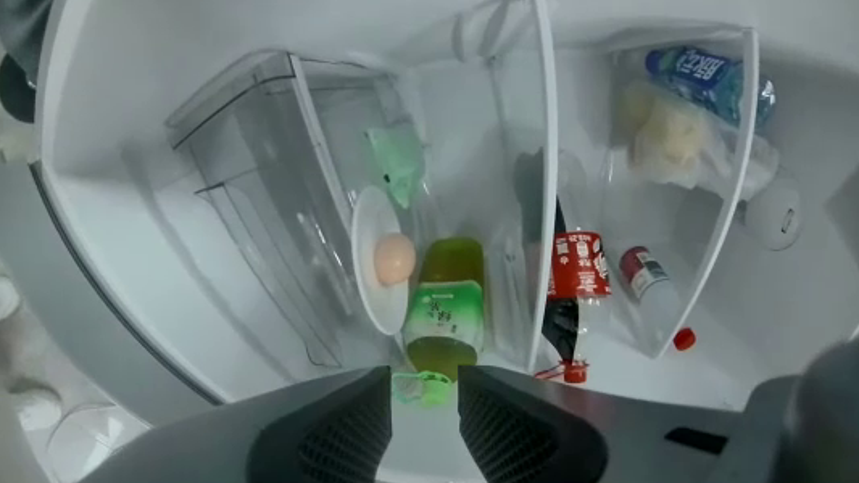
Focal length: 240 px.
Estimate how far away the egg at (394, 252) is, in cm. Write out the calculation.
Real size ~ 5.1 cm
Edges: (394, 234), (394, 285)
Size in the image = 285 - 234 = 51 px
Depth = focal length * real size / size in the image = 240 * 5.1 / 51 = 24.0 cm
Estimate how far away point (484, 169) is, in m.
0.447
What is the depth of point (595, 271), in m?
0.257
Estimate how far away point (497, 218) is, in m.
0.501
